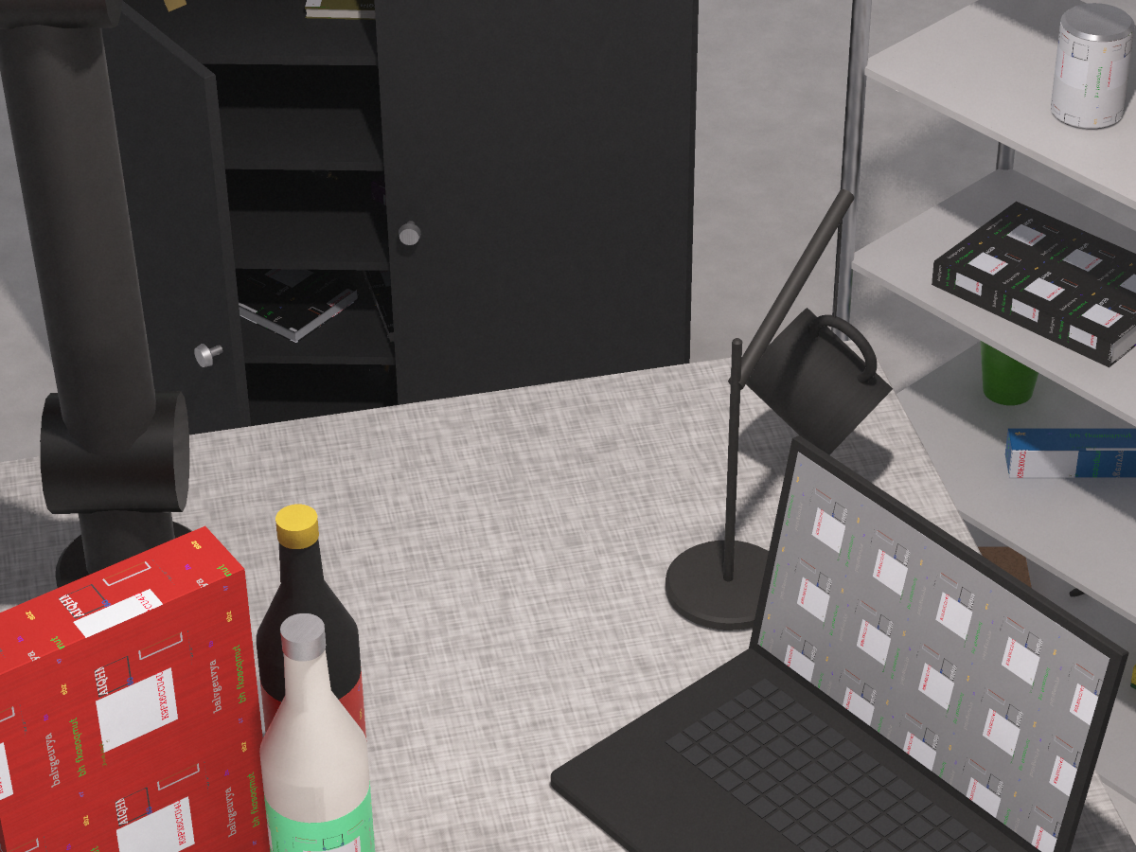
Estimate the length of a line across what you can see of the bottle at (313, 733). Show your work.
Actual size ≈ 7.0 cm
Edge pixels: (263, 738), (362, 730)
Size in pixels = √((362 − 263)² + (738 − 730)²) = 99 px
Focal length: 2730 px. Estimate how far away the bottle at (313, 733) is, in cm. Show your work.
Depth = focal length × actual size / size in pixels = 2730 × 7.0 / 99 = 193.0 cm
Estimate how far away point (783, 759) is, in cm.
216.1
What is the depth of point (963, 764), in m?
2.110
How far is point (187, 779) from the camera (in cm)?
197.8
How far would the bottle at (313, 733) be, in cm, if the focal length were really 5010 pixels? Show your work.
Depth = focal length × actual size / size in pixels = 5010 × 7.0 / 99 = 354.2 cm
